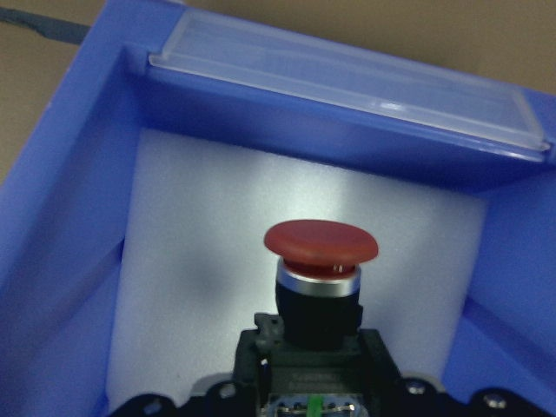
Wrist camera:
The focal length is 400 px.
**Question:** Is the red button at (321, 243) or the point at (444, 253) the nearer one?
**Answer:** red button at (321, 243)

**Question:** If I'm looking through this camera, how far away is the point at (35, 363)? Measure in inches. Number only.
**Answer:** 4.5

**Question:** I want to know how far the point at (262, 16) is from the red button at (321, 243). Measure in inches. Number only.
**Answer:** 5.3

